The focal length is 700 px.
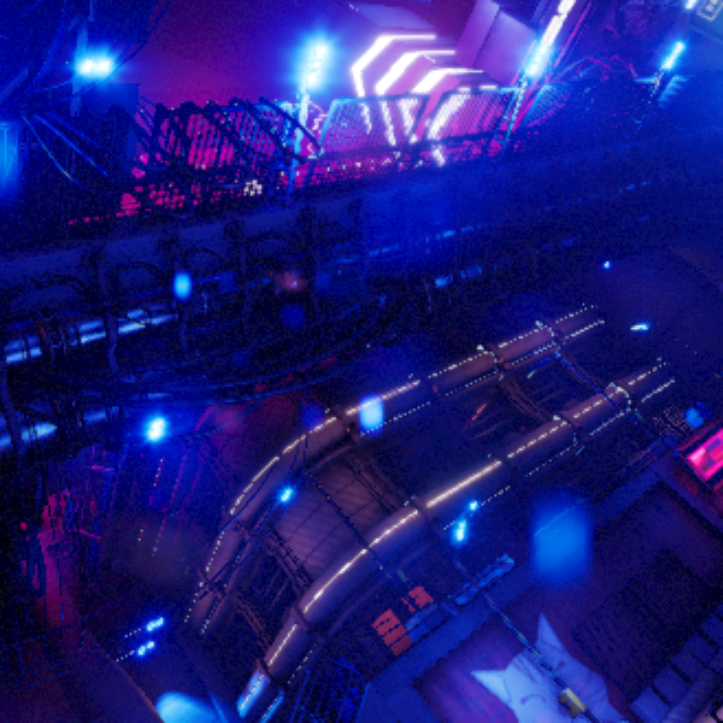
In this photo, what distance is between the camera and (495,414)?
33366 mm

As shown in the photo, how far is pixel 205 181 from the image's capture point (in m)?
9.59

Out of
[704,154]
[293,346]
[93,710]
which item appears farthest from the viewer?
[704,154]

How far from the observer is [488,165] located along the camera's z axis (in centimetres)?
1952

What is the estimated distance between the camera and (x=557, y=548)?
1990 cm

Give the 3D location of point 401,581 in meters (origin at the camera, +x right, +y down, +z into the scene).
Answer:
(0.90, 5.67, 18.71)

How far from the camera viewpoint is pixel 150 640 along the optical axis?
33.0 metres

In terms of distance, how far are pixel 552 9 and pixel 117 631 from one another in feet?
132

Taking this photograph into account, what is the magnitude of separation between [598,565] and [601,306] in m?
23.4

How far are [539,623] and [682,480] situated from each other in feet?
29.2

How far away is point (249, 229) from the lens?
14094 millimetres

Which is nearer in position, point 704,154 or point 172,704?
point 704,154

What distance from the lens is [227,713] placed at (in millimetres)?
31683

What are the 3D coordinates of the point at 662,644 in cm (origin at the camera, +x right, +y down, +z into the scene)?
(743, 714, 1930)

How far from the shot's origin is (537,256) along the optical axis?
21721mm

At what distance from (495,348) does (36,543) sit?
23596 millimetres

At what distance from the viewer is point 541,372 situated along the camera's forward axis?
36948mm

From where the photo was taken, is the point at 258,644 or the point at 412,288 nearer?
the point at 412,288

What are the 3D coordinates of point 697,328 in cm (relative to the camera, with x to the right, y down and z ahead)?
(1649, -172, 3800)

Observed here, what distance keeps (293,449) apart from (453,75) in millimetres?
29999

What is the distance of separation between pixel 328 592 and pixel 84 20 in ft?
65.4

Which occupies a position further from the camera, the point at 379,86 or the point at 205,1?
the point at 205,1

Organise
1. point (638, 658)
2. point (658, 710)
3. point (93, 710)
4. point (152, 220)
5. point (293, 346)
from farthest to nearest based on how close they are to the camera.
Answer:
point (93, 710) → point (638, 658) → point (658, 710) → point (293, 346) → point (152, 220)
